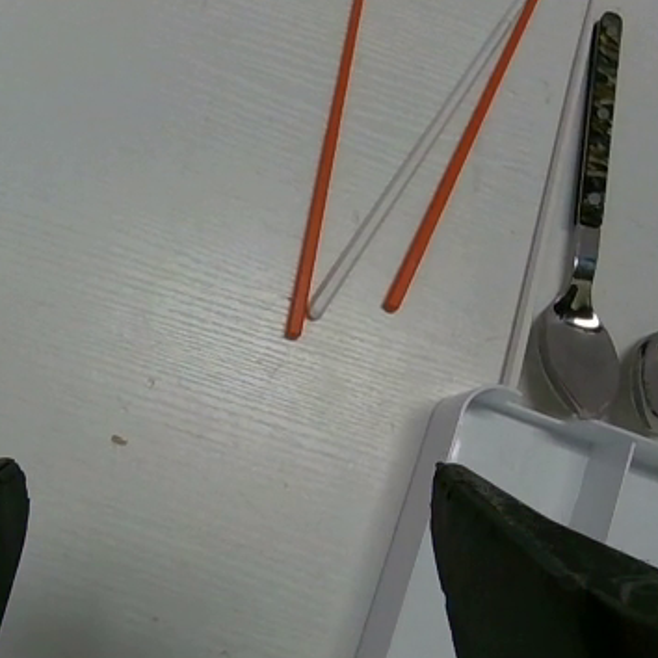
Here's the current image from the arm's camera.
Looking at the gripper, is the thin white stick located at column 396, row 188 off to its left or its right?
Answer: right
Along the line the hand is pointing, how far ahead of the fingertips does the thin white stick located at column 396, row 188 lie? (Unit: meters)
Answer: around 0.218 m
